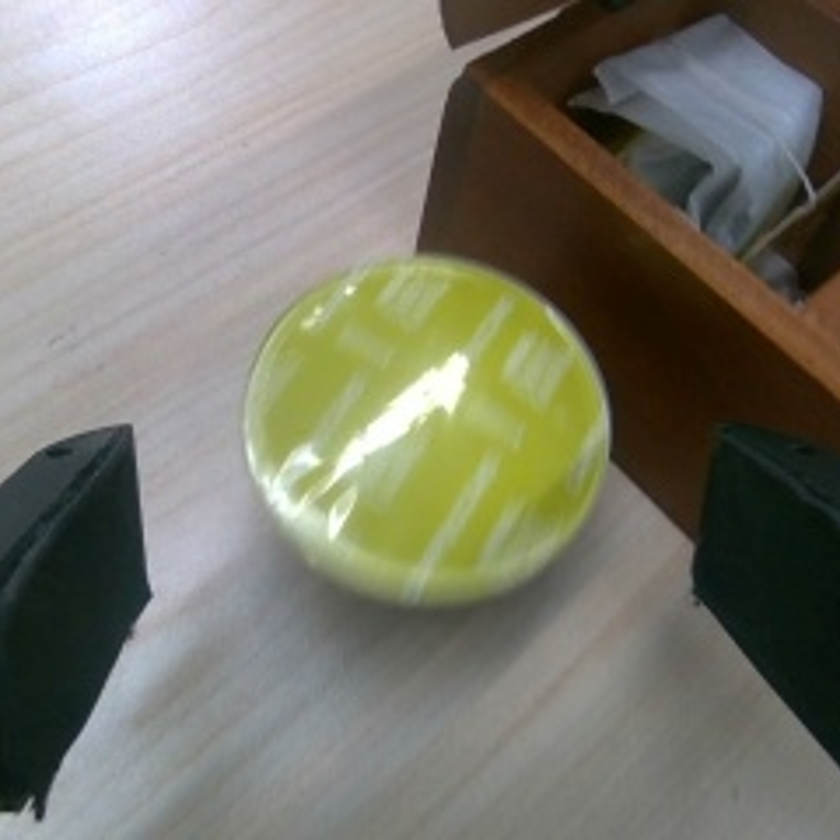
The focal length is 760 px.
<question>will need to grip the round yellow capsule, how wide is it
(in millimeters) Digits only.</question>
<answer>53</answer>
